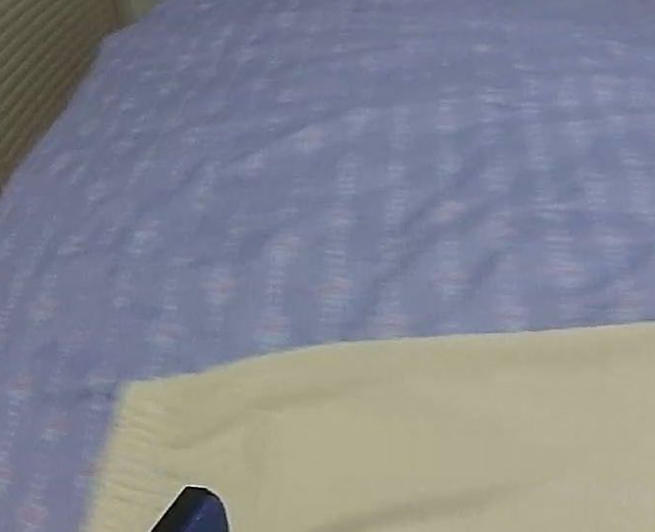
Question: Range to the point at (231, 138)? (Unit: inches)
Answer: 27.0 inches

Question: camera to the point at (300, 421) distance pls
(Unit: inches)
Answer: 15.9 inches

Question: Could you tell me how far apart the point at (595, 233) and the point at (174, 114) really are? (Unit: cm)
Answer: 54.0 centimetres

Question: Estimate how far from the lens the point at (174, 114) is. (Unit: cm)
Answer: 76.1 centimetres

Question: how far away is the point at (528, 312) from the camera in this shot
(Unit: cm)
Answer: 45.6 centimetres

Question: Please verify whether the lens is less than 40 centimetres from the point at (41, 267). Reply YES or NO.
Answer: NO

